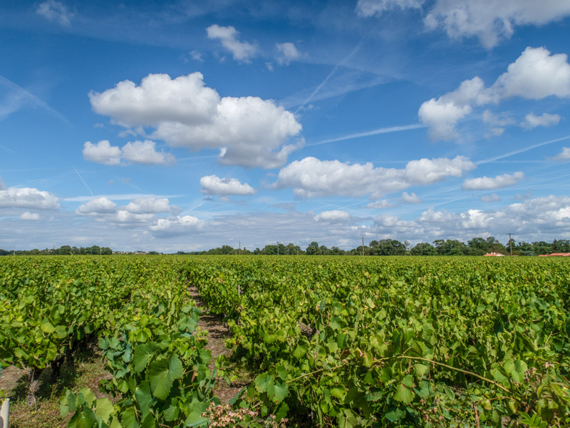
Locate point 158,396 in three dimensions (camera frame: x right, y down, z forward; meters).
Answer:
(-0.83, 1.20, 2.16)

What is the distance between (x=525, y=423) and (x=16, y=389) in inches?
290

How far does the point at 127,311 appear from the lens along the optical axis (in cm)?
527

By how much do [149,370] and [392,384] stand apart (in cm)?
195

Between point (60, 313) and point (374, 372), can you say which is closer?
point (374, 372)

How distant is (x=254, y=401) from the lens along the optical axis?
3.01 metres

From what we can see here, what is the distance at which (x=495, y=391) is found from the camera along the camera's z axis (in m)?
2.50

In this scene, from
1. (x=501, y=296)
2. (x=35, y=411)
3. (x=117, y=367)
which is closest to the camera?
(x=117, y=367)

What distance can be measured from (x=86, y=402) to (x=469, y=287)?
9.27m

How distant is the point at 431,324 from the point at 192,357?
2.38 meters

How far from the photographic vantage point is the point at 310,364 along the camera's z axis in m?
3.02

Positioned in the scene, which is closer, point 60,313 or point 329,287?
point 60,313

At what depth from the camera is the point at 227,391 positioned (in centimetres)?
558

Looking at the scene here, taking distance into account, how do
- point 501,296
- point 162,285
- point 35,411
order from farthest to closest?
point 162,285 > point 501,296 > point 35,411

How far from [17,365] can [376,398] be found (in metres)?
5.44

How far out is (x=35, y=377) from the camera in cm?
525

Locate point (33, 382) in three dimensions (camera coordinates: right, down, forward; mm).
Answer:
(-3858, 2590, 5039)

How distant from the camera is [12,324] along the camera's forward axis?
4548mm

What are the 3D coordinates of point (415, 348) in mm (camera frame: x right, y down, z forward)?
(954, 990, 2408)

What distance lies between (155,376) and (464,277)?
38.2ft

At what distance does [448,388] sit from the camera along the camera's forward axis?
8.61 feet

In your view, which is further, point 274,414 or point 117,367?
point 117,367

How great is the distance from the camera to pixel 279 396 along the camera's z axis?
8.16 ft
